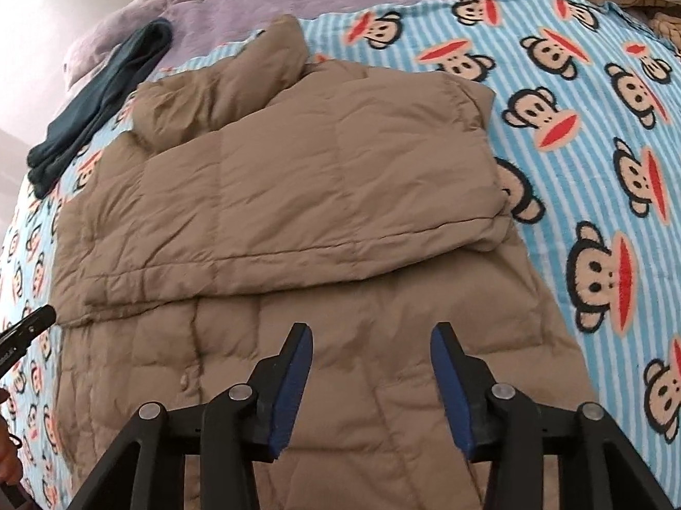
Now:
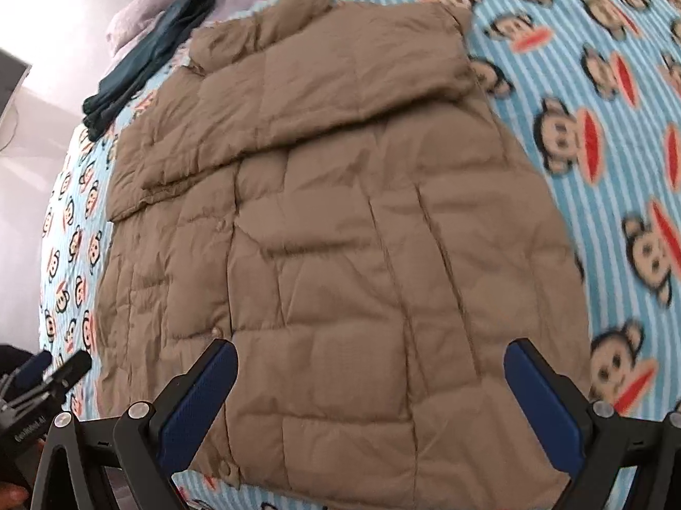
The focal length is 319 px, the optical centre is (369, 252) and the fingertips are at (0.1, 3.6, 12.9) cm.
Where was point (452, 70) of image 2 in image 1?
[485, 208]
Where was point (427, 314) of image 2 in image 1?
out of view
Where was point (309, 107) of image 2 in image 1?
[285, 249]
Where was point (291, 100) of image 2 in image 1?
[259, 233]
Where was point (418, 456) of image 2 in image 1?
out of view
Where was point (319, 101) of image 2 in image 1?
[299, 241]
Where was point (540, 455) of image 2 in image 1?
out of view
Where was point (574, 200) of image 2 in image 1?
[604, 359]
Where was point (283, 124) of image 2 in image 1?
[251, 269]
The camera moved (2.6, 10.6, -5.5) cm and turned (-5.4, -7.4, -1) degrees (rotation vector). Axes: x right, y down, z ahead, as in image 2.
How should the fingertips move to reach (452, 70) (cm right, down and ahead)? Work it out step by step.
In image 1: (485, 208)
Lens distortion: too large to triangulate
Depth ≈ 21.9 cm
Right of the camera ≈ 6.7 cm
Down from the camera ≈ -14.6 cm
From the fingertips = (right, down, depth) − fingertips = (6.7, -14.6, 21.9) − (0.1, 3.6, 12.9) = (6.6, -18.2, 9.0) cm
Between the fingers? no
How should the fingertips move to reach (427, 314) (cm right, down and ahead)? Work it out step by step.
In image 1: out of view, so can't triangulate
Depth ≈ 20.3 cm
Right of the camera ≈ 3.8 cm
Down from the camera ≈ 4.1 cm
From the fingertips = (right, down, depth) − fingertips = (3.8, 4.1, 20.3) − (0.1, 3.6, 12.9) = (3.7, 0.5, 7.4) cm
Between the fingers? no
